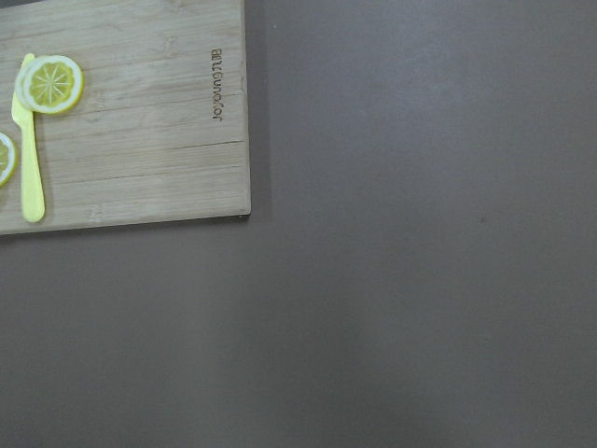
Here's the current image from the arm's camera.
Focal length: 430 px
Looking through the camera, pixel x=162, y=239 is about 0.40 m away.
The Euclidean distance from pixel x=22, y=348 to pixel x=417, y=17 measures 0.48 m.
From where the picture was taken, pixel x=419, y=304 is about 0.36 m away.
